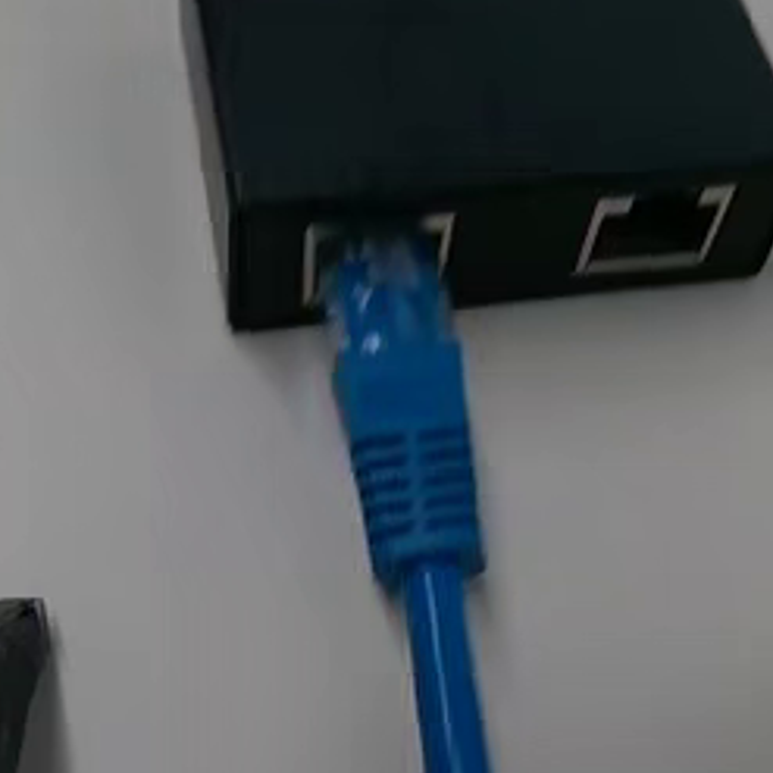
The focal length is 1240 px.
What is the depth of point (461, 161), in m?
0.11
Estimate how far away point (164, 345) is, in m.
0.12
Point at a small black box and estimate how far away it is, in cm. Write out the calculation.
Pixel: (521, 67)
Edge pixels: (199, 113), (762, 50)
Size in the image = sqrt((762 - 199)^2 + (113 - 50)^2) = 567 px
Physical size: about 5.6 cm
Depth = focal length * physical size / size in the image = 1240 * 5.6 / 567 = 12.2 cm
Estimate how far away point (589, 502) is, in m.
0.12
